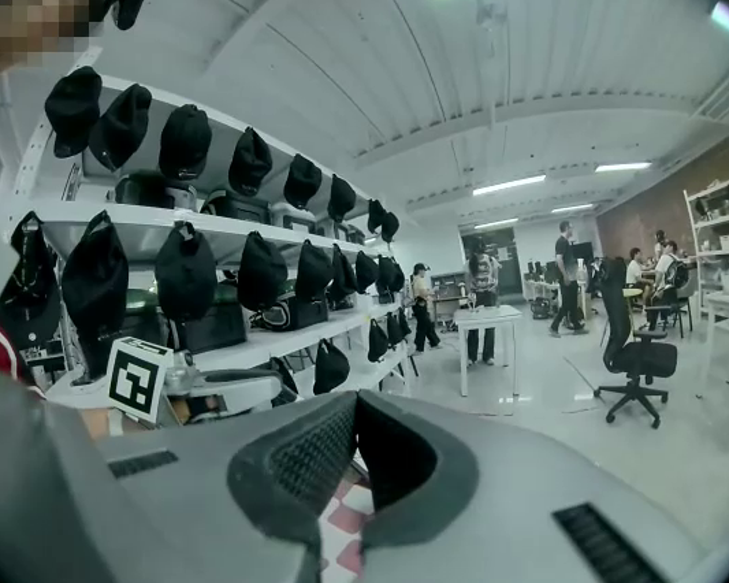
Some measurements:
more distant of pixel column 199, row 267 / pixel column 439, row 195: pixel column 439, row 195
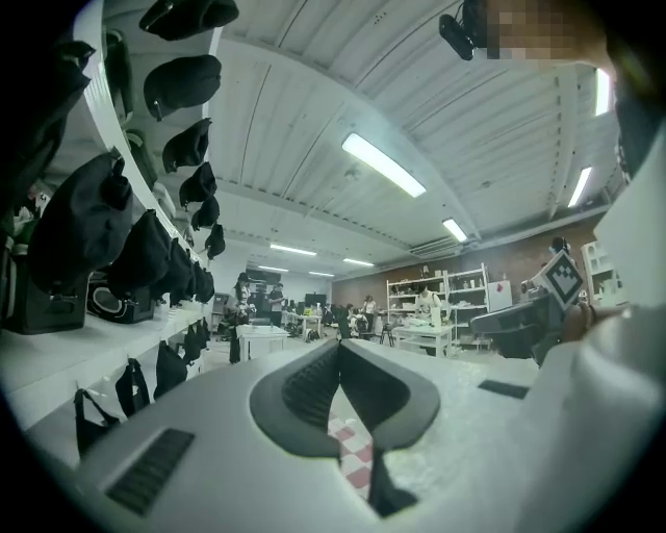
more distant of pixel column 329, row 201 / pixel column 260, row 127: pixel column 329, row 201
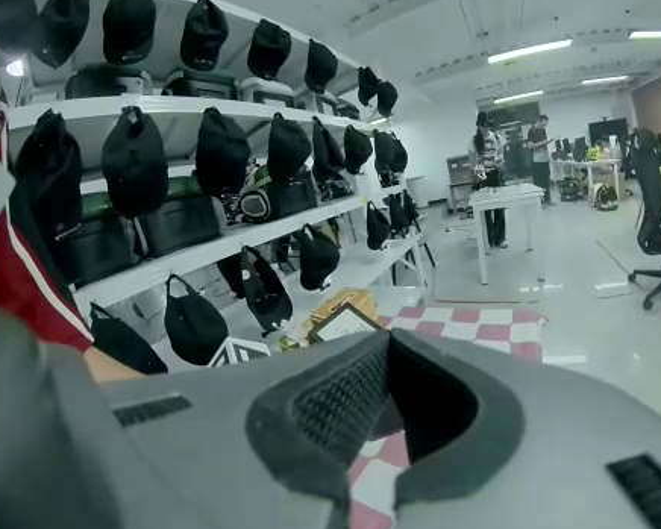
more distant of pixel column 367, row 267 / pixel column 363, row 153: pixel column 367, row 267
